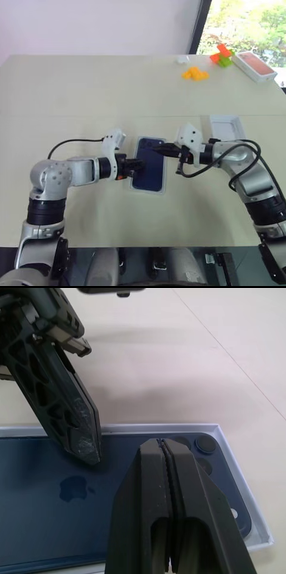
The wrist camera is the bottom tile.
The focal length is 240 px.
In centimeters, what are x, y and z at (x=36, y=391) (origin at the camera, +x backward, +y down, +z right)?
(-12.0, -2.1, -5.5)

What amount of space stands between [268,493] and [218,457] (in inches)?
1.76

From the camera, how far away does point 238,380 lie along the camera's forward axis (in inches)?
9.96

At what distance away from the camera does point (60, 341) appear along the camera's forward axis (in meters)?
0.126

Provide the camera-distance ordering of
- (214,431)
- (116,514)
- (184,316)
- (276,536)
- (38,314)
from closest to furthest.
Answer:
1. (116,514)
2. (38,314)
3. (276,536)
4. (214,431)
5. (184,316)

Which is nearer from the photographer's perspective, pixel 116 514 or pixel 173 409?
pixel 116 514

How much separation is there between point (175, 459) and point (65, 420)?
0.075 meters

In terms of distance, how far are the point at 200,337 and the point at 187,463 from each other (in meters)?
0.269

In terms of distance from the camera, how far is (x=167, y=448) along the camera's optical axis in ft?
0.264

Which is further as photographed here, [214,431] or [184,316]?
[184,316]

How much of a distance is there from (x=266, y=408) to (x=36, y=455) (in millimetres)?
209

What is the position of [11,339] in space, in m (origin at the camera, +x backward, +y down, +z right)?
(-0.111, -0.044, -0.063)

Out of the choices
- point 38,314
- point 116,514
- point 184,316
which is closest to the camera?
point 116,514

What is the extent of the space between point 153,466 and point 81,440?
7.0 centimetres

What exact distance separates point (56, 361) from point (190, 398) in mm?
138

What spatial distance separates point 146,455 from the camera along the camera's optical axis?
0.075 meters

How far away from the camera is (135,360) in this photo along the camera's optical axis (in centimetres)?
24.7

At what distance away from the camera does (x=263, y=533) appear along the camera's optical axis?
0.146 metres

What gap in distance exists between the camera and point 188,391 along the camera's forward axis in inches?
8.98

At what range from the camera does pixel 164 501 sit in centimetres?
6.1

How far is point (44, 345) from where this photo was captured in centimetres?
11.4

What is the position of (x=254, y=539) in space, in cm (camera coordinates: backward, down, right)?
(-14.4, 6.7, 6.8)
